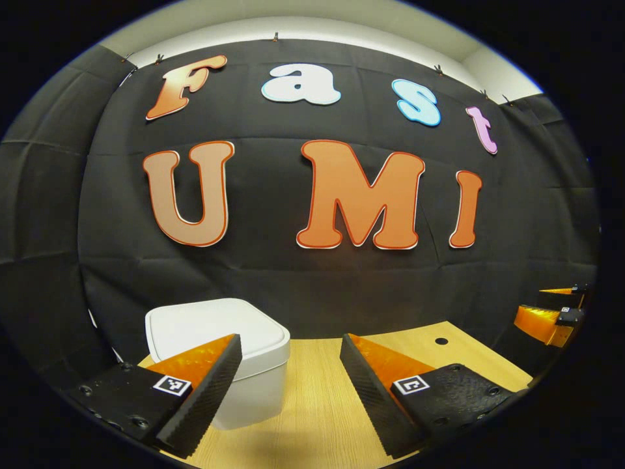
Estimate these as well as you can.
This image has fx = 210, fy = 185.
distance from camera to the surface at (168, 273)	51.6 centimetres
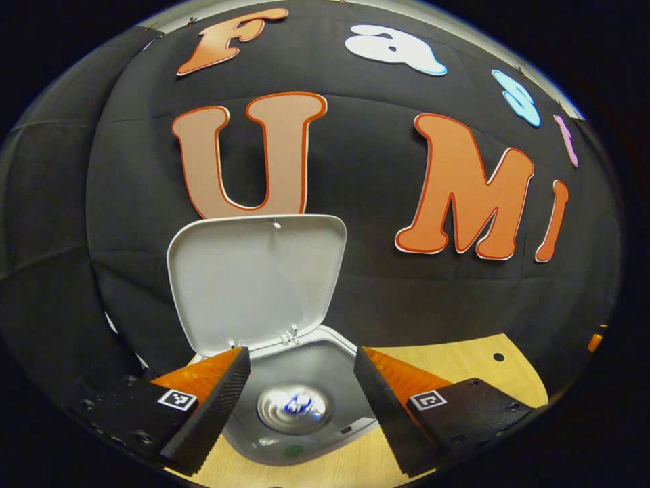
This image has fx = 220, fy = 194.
distance from camera to the surface at (465, 198)	36.9 centimetres
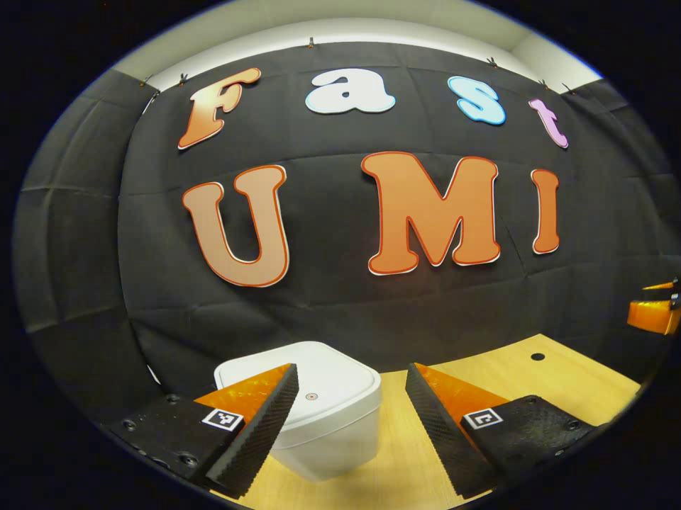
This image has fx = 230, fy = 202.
distance from camera to the surface at (509, 195)	46.8 centimetres
